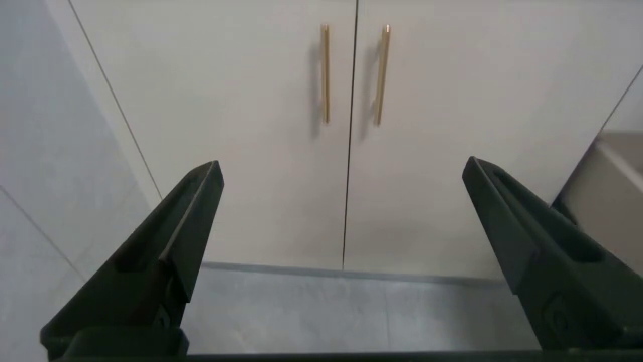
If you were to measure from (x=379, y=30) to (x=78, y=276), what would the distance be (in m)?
0.626

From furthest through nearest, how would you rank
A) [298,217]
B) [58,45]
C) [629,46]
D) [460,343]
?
[460,343] → [298,217] → [58,45] → [629,46]

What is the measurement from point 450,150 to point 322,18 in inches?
12.21

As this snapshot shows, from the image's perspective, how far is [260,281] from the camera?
92.4cm

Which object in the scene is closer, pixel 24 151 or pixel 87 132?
pixel 24 151

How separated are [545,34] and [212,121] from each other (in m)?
0.521

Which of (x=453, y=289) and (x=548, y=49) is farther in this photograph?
(x=453, y=289)

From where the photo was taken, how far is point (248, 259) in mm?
846

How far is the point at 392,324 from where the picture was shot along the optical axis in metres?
0.845

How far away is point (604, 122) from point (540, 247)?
59.8cm

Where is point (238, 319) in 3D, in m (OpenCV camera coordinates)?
(-0.214, 0.354, 0.858)

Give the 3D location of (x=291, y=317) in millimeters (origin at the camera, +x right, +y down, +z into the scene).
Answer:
(-72, 349, 860)

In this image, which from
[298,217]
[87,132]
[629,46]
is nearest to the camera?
[629,46]

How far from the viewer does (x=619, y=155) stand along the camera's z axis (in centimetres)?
50.7

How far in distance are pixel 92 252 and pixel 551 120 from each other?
814 millimetres

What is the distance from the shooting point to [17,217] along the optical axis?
440 millimetres

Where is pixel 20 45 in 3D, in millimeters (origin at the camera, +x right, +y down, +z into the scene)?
(-403, -190, 430)

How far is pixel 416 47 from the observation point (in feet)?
1.493

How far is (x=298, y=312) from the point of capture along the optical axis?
2.846 feet

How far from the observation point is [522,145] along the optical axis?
0.547 metres

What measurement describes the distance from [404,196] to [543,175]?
0.253 metres

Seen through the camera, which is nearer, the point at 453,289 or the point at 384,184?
the point at 384,184

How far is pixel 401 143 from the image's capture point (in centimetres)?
56.7
